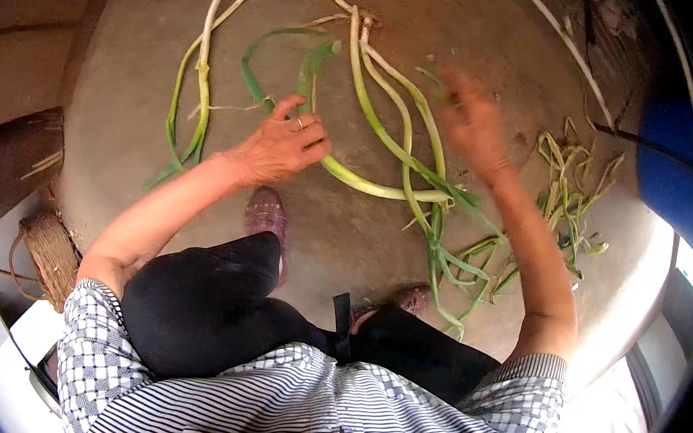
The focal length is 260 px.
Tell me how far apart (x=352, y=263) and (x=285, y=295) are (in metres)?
0.182

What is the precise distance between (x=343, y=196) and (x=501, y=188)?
306 mm

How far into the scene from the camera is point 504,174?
242mm

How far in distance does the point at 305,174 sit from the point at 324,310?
31.2cm

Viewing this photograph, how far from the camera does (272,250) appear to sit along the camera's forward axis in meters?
0.395

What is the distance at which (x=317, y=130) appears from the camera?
299 millimetres

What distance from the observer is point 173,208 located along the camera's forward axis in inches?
9.56

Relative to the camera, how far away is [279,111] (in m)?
0.278

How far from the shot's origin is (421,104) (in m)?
0.386

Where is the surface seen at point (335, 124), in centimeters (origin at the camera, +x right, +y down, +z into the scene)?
(-1.8, -16.2, 43.5)

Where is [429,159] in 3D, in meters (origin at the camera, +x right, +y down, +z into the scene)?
(0.146, -0.097, 0.430)

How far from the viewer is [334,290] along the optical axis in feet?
1.833

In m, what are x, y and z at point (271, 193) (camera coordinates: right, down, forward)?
(-0.141, -0.044, 0.474)

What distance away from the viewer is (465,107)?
0.246 m

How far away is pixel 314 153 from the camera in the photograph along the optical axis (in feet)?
1.004
